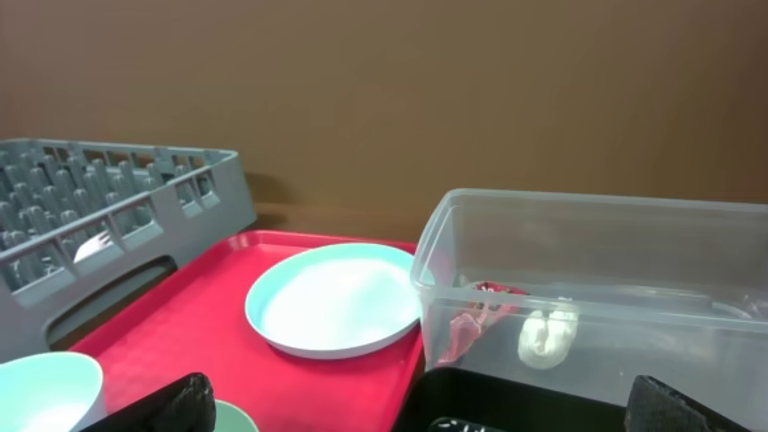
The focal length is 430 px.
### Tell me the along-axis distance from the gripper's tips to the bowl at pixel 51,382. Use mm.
About 166 mm.

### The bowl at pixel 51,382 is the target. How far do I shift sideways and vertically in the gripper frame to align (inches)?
10.7 in left / 6.1 in down.

